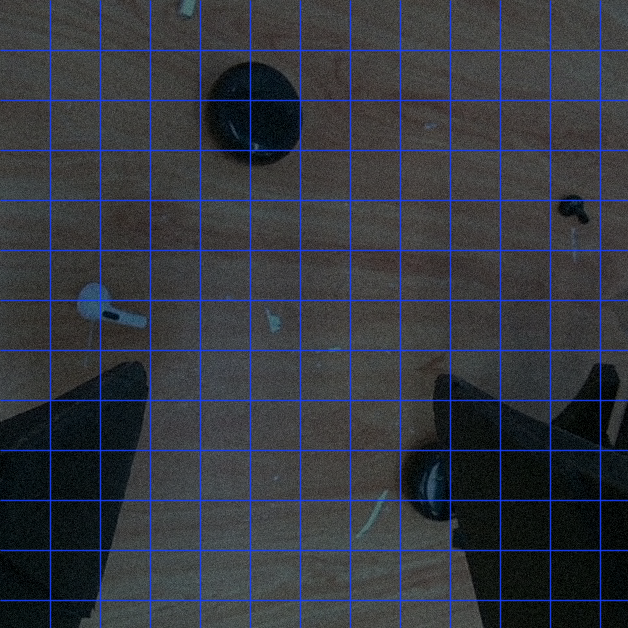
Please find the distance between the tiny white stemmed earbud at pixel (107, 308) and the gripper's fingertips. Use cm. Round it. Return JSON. {"answer_cm": 11}
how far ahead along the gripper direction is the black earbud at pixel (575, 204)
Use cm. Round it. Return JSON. {"answer_cm": 22}
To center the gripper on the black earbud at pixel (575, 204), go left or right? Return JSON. {"answer": "right"}
